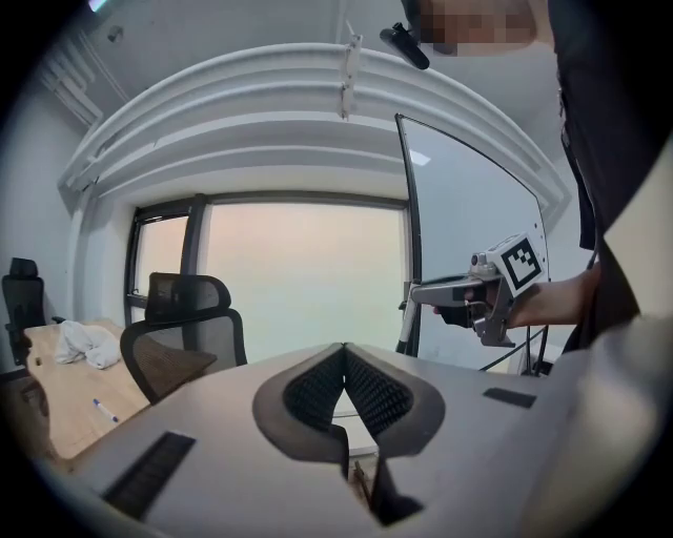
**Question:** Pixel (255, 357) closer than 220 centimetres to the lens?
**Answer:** yes

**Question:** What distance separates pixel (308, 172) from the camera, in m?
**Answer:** Roughly 0.849 metres from the viewpoint.

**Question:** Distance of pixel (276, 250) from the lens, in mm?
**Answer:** Around 1049 millimetres.

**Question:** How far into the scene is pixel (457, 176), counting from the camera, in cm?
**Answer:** Somewhere near 41.9 centimetres.

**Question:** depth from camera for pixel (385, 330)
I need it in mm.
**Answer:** Maybe 1095 millimetres.

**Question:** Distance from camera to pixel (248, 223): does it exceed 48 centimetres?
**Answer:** yes

